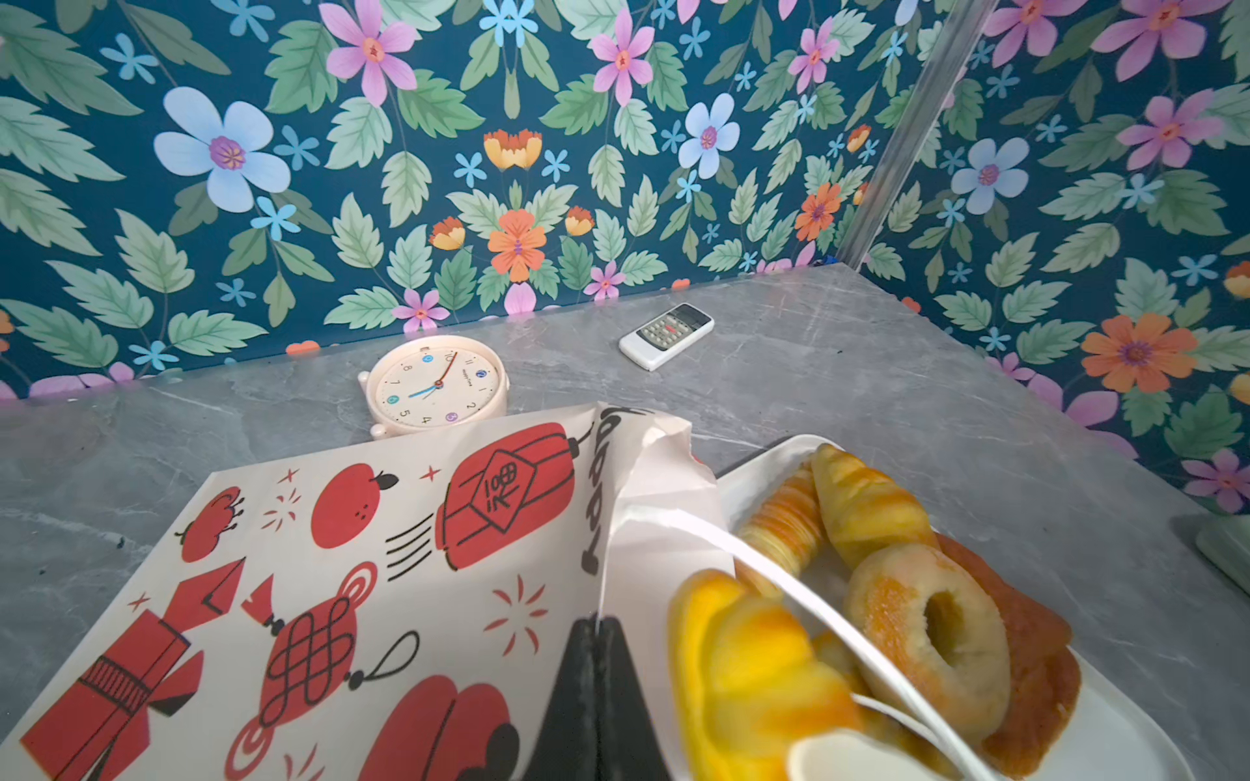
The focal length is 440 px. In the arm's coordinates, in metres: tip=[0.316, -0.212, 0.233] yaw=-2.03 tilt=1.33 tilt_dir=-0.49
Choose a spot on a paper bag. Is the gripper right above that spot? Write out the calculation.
Paper bag: at (378, 541)
Where the gripper would land: below the picture
Offset right in the picture: about -0.089 m
Offset up in the picture: about 0.071 m
Picture right, in the arm's axes = (cos(yaw), sin(yaw)) = (cos(-2.03), sin(-2.03)) = (-0.443, -0.896)
Picture up, in the arm's axes = (-sin(yaw), cos(yaw)) = (0.896, -0.443)
Move = offset right * picture right + offset up * picture up = -0.089 * (-0.443, -0.896) + 0.071 * (0.896, -0.443) = (0.103, 0.048) m
Target = tip + move = (0.316, -0.212) + (0.103, 0.048) = (0.419, -0.164) m
Length of the move = sqrt(0.103^2 + 0.048^2) = 0.114 m
Lined up (within 0.02 m)? 0.114 >= 0.02, so no
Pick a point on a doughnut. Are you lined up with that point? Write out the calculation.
Doughnut: at (926, 635)
Where the gripper would land: below the picture
Offset right in the picture: about 0.197 m
Offset up in the picture: about 0.061 m
Picture right, in the arm's axes = (cos(yaw), sin(yaw)) = (cos(-2.03), sin(-2.03)) = (-0.443, -0.896)
Picture up, in the arm's axes = (-sin(yaw), cos(yaw)) = (0.896, -0.443)
Move = offset right * picture right + offset up * picture up = 0.197 * (-0.443, -0.896) + 0.061 * (0.896, -0.443) = (-0.033, -0.204) m
Target = tip + move = (0.316, -0.212) + (-0.033, -0.204) = (0.283, -0.416) m
Length of the move = sqrt((-0.033)^2 + (-0.204)^2) = 0.207 m
Lined up (within 0.02 m)? 0.207 >= 0.02, so no
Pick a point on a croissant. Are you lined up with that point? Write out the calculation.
Croissant: at (866, 506)
Where the gripper would land: below the picture
Offset right in the picture: about 0.205 m
Offset up in the picture: about 0.144 m
Picture right, in the arm's axes = (cos(yaw), sin(yaw)) = (cos(-2.03), sin(-2.03)) = (-0.443, -0.896)
Picture up, in the arm's axes = (-sin(yaw), cos(yaw)) = (0.896, -0.443)
Move = offset right * picture right + offset up * picture up = 0.205 * (-0.443, -0.896) + 0.144 * (0.896, -0.443) = (0.038, -0.247) m
Target = tip + move = (0.316, -0.212) + (0.038, -0.247) = (0.354, -0.459) m
Length of the move = sqrt(0.038^2 + (-0.247)^2) = 0.250 m
Lined up (within 0.02 m)? 0.250 >= 0.02, so no
